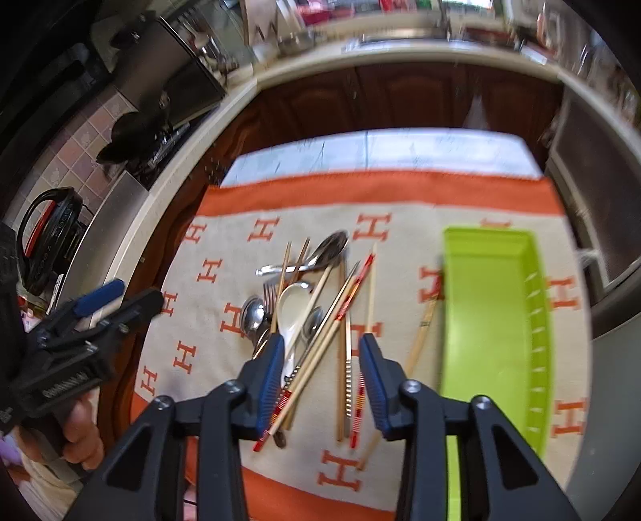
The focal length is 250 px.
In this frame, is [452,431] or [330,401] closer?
[452,431]

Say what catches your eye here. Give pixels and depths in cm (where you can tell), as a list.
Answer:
- lone chopstick (421,341): 23.4 cm
- black kettle (48,237)
- white ceramic soup spoon (293,309): 28.9 cm
- fork (271,293): 32.3 cm
- lime-green utensil tray (533,321)

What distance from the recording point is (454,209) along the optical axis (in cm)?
29.1

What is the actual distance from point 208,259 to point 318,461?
356 mm

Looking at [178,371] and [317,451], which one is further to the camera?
[178,371]

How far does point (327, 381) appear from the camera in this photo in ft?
0.81

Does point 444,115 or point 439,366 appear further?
point 444,115

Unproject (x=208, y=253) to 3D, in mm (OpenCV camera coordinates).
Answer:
(-202, -40, 405)

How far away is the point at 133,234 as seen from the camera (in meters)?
0.38

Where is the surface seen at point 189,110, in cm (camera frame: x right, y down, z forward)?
(-49.6, -62.5, 66.5)

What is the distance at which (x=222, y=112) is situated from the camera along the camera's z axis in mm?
556

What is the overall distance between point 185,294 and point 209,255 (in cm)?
8.1

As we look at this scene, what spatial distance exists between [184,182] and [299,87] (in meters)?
0.53

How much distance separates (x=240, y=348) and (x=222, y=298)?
0.09 metres

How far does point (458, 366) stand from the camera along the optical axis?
0.682 feet

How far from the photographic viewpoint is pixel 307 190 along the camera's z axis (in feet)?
1.29

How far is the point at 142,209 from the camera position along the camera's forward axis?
0.42 m

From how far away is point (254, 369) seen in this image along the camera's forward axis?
8.9 centimetres
